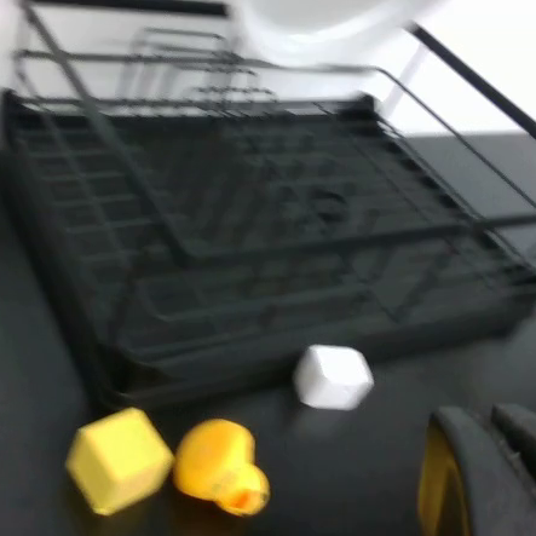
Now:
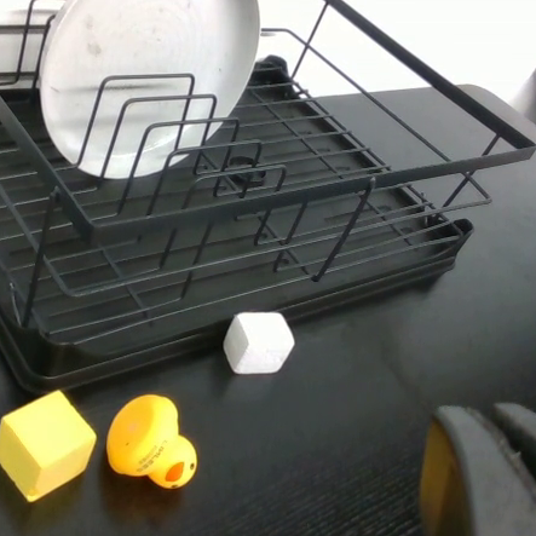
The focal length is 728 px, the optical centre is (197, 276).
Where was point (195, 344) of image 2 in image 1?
[269, 374]
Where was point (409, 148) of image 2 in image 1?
[498, 194]
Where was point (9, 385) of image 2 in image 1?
[86, 398]
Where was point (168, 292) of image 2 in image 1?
[246, 320]
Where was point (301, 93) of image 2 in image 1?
[392, 133]
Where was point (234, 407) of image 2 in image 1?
[304, 440]
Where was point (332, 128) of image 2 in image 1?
[421, 170]
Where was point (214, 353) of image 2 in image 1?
[287, 385]
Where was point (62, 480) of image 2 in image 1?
[133, 496]
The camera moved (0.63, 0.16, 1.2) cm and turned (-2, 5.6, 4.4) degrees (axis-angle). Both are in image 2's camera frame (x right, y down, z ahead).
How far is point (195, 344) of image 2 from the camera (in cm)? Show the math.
Same point in image 1: (269, 374)
Lens distortion: small
Corrected for the turn = (269, 374) rotated by (2, -5.6, -4.4) degrees = (204, 345)
Parallax in x = 204 − 195 = 9 px, too small to triangulate
Depth by eye ≈ 50.4 cm
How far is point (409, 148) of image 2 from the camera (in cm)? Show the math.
Same point in image 1: (498, 194)
Lens distortion: small
Corrected for the turn = (498, 194) rotated by (2, -5.6, -4.4) degrees = (411, 152)
Parallax in y = 152 − 148 = 4 px, too small to triangulate
Depth by eye ≈ 85.9 cm
